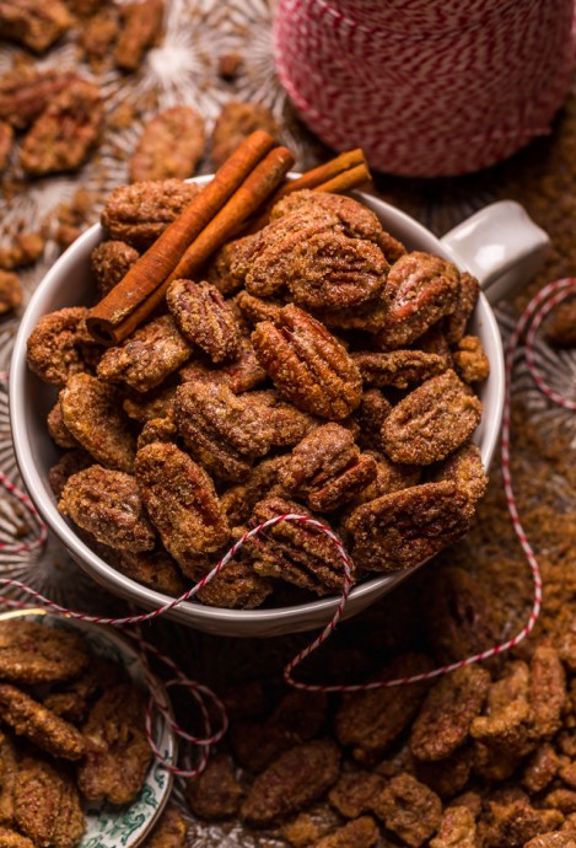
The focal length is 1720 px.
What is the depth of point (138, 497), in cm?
45.0
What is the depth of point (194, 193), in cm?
48.2
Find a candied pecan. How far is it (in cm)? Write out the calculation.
Location: (321, 269)
Edge pixels: (251, 267), (386, 272)
Size in pixels = sqrt((386 - 251)**2 + (272 - 267)**2) = 135 px
Actual size ~ 3.5 cm
Distance = focal length * actual size / size in pixels = 1720 * 3.5 / 135 = 44.6 cm
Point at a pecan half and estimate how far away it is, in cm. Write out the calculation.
Location: (408, 526)
Edge pixels: (351, 548), (467, 502)
Size in pixels = sqrt((467 - 351)**2 + (548 - 502)**2) = 125 px
Actual size ~ 3.2 cm
Distance = focal length * actual size / size in pixels = 1720 * 3.2 / 125 = 44.0 cm
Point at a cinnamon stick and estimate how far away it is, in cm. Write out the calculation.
Location: (175, 241)
Edge pixels: (93, 337), (265, 133)
Size in pixels = sqrt((265 - 93)**2 + (337 - 133)**2) = 267 px
Actual size ~ 7.3 cm
Distance = focal length * actual size / size in pixels = 1720 * 7.3 / 267 = 47.0 cm
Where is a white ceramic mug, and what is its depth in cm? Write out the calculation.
Location: (73, 284)
Edge pixels: (36, 505), (548, 243)
Size in pixels = sqrt((548 - 36)**2 + (505 - 243)**2) = 575 px
Actual size ~ 16.1 cm
Distance = focal length * actual size / size in pixels = 1720 * 16.1 / 575 = 48.2 cm
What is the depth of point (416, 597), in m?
0.538
